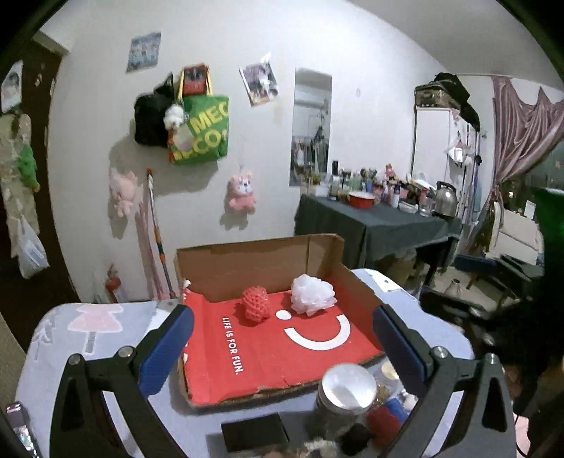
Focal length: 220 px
Of the silver-lidded jar seen at column 347, row 385 and the surface at column 205, row 209, is the latter farther from the camera?
[A] Yes [B] No
A
Find the distance between the silver-lidded jar seen at column 347, row 385 and the cardboard box seen at column 271, row 261.
[A] 0.694 meters [B] 0.070 meters [C] 0.323 meters [D] 0.150 meters
C
Depth to the cardboard box seen at column 271, row 261, please.
[A] 0.273 meters [B] 0.463 meters
B
hey which is further back, the surface at column 435, row 233 or the white puff seen at column 311, row 294
[A] the white puff seen at column 311, row 294 [B] the surface at column 435, row 233
B
I need to know which of the surface at column 357, row 398 and the surface at column 414, row 149 is farther from the camera.
[A] the surface at column 357, row 398 [B] the surface at column 414, row 149
B
How far away from the viewer does the surface at column 251, row 421 sit?
[A] 0.061 meters [B] 0.175 meters [C] 0.103 meters [D] 0.036 meters
B
Pick the farther one: the surface at column 139, row 283 or the surface at column 144, row 365.
[A] the surface at column 139, row 283 [B] the surface at column 144, row 365
A
